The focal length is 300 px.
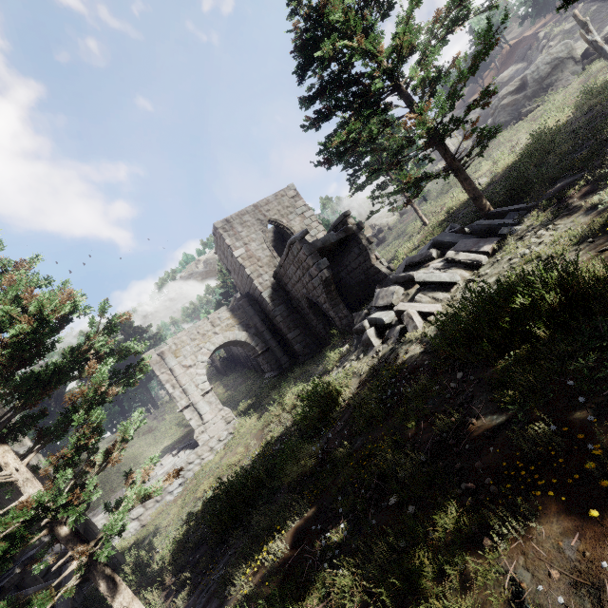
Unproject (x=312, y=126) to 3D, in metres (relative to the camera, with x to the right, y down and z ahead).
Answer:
(0.27, -5.98, 10.26)

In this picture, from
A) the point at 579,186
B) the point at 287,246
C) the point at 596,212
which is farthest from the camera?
the point at 287,246

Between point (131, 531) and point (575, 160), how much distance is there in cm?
2267

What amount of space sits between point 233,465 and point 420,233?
53.7ft

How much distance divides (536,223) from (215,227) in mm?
15563

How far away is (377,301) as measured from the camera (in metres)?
10.2

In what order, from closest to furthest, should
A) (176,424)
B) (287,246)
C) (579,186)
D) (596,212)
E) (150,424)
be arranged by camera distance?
(596,212), (579,186), (287,246), (176,424), (150,424)

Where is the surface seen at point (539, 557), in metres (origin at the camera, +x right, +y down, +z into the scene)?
(1.57, 1.69, 2.04)

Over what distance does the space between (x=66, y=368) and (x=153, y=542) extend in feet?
26.0

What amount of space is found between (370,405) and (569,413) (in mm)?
3699

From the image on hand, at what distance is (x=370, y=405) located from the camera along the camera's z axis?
5648 mm

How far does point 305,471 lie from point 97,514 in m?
18.1

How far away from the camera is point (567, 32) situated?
146 feet

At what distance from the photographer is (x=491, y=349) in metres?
4.48

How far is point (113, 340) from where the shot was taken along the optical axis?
8547 millimetres

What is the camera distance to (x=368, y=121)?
9.55 meters

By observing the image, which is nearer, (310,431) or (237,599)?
(237,599)

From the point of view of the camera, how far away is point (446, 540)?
2.69 metres

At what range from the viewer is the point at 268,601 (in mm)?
3467

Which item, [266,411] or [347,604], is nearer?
[347,604]

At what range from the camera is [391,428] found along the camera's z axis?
4.62 m

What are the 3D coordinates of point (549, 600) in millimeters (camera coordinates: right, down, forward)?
(1483, 1793, 1836)

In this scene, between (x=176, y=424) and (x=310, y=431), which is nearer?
(x=310, y=431)
